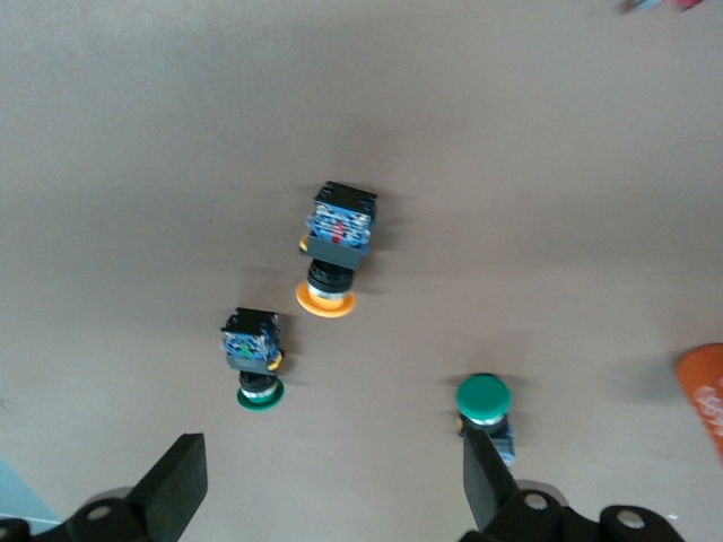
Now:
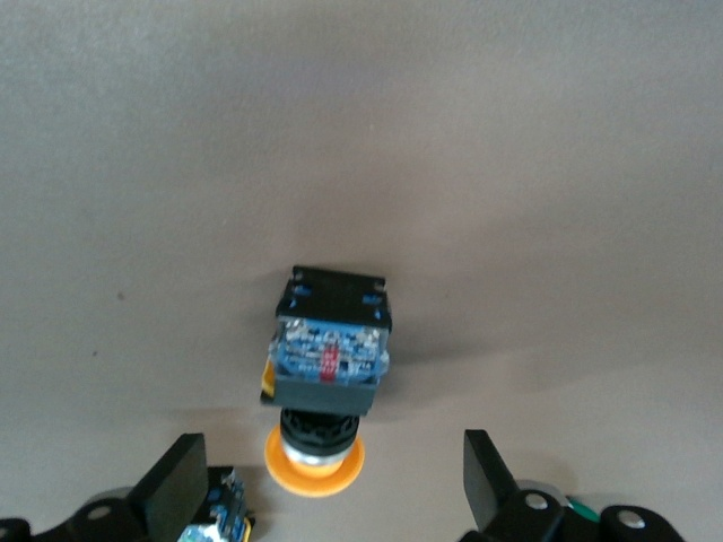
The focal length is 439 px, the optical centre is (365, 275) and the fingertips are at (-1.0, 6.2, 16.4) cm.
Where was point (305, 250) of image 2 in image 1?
[334, 173]
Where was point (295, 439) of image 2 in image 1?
[314, 279]
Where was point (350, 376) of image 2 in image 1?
[348, 241]
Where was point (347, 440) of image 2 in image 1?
[343, 286]
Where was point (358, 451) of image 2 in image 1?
[351, 299]
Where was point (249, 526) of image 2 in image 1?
[280, 355]
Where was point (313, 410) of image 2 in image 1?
[326, 260]
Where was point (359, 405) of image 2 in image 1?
[352, 261]
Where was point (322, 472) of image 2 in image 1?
[327, 304]
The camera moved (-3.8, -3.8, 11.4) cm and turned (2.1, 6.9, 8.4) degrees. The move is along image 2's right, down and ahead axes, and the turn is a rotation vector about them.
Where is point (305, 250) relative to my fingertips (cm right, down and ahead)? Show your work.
Match in image 1: (334, 173)
Lens distortion: small
With the camera's turn undone = (334, 173) rotated by (-2.1, -6.9, -8.4) degrees = (267, 198)
Parallax in y = 198 − 250 = -52 px
Pixels from centre = 198 − 275 = -77 px
Depth = (focal length × move down − pixels from centre × move ahead) ÷ parallax = (439 × (-3.8) − (-77) × 11.4) ÷ (-52) = (-1668.2 − (-877.8)) ÷ (-52) = -790.4 ÷ (-52) = 15.2 cm
Right of the camera = (x − centre x) × depth ÷ focal length = (305 − 365) × 15.2 ÷ 439 = -2.1 cm
Down from the camera = (y − centre y) × depth ÷ focal length = (250 − 275) × 15.2 ÷ 439 = -0.9 cm
From the fingertips = (right, down, depth) − fingertips = (-2.1, -0.9, 15.2) − (-1.0, 6.2, 16.4) = (-1.1, -7.1, -1.2) cm
Between the fingers? no
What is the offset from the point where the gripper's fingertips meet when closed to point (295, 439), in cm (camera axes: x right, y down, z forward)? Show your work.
Match in image 1: (314, 279)
Lens distortion: small
With the camera's turn undone = (314, 279) rotated by (-2.1, -6.9, -8.4) degrees = (262, 307)
Parallax in y = 307 − 439 = -132 px
Pixels from centre = 307 − 275 = 32 px
Depth = (focal length × move down − pixels from centre × move ahead) ÷ parallax = (439 × (-3.8) − 32 × 11.4) ÷ (-132) = (-1668.2 − 364.8) ÷ (-132) = -2033 ÷ (-132) = 15.4 cm
Right of the camera = (x − centre x) × depth ÷ focal length = (295 − 365) × 15.4 ÷ 439 = -2.5 cm
Down from the camera = (y − centre y) × depth ÷ focal length = (439 − 275) × 15.4 ÷ 439 = 5.8 cm
From the fingertips = (right, down, depth) − fingertips = (-2.5, 5.8, 15.4) − (-1.0, 6.2, 16.4) = (-1.5, -0.4, -1.0) cm
Between the fingers? yes
